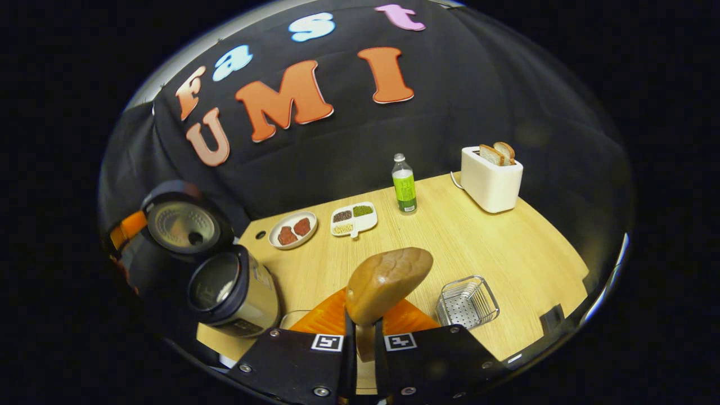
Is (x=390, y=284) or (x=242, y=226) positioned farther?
(x=242, y=226)

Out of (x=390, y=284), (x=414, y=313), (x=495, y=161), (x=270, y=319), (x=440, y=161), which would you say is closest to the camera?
(x=390, y=284)

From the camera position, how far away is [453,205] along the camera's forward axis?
55.6 cm

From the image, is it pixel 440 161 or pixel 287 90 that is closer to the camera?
pixel 287 90

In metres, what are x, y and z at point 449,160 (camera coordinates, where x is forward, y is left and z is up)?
(0.734, -0.401, 0.238)

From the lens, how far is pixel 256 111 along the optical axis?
0.536 m

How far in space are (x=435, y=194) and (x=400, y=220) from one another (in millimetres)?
194

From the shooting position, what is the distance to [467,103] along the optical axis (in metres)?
0.567

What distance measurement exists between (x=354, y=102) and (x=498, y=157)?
1.794ft

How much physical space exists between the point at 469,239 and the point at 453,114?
58.9cm

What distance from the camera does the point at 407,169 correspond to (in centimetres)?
50.3

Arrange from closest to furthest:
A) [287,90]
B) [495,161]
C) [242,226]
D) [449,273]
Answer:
[449,273] < [495,161] < [287,90] < [242,226]

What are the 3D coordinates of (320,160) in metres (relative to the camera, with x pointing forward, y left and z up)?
(0.720, 0.171, 0.220)

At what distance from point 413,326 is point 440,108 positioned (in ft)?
2.642

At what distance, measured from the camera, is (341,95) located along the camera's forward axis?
563mm

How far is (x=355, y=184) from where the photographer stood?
79.7cm

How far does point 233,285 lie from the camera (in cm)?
24.6

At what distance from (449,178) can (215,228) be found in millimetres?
856

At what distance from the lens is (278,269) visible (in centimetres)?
50.8

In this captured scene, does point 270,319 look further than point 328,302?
Yes

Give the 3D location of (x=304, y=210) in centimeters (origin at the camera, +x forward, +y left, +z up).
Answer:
(83.4, 27.4, -2.0)

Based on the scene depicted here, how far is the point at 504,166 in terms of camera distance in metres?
0.374

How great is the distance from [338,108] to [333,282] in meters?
0.668
